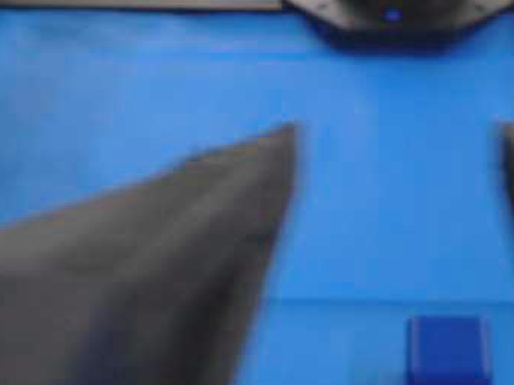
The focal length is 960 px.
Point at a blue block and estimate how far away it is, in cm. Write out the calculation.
Location: (448, 348)
Opposite edges: (407, 374), (490, 374)
Size in pixels = 490 - 407 = 83 px
Actual size ≈ 3.8 cm
Depth = focal length * actual size / size in pixels = 960 * 3.8 / 83 = 44.0 cm
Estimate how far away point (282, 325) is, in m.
0.51
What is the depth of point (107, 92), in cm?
70.4
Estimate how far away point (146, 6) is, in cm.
78.9
